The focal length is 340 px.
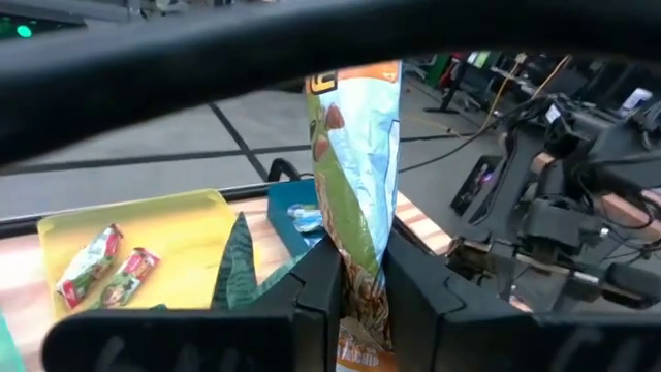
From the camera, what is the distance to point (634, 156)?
0.321 meters

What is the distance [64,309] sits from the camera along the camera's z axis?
16.76 inches

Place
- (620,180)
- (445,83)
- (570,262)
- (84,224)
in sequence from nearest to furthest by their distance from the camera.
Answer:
(620,180) < (570,262) < (84,224) < (445,83)

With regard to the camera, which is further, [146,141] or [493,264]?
[146,141]

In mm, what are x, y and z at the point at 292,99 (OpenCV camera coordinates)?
(-417, -931, 3485)

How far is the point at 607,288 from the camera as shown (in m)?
0.343

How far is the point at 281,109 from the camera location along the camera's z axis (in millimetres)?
3199

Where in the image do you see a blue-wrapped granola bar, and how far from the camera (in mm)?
[355,177], 86 mm

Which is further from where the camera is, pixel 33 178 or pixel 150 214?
pixel 33 178

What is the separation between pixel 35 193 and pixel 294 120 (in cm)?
197.9

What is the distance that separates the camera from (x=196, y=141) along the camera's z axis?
2315 mm

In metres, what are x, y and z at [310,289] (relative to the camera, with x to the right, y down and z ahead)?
(-0.005, 0.020, 0.067)

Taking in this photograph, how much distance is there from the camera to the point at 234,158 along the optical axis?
2.290 meters

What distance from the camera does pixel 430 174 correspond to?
9.911ft

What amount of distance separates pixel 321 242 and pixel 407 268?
0.027 m

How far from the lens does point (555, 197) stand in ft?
1.241

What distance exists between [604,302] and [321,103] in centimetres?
41.9

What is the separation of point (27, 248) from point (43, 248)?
0.107ft
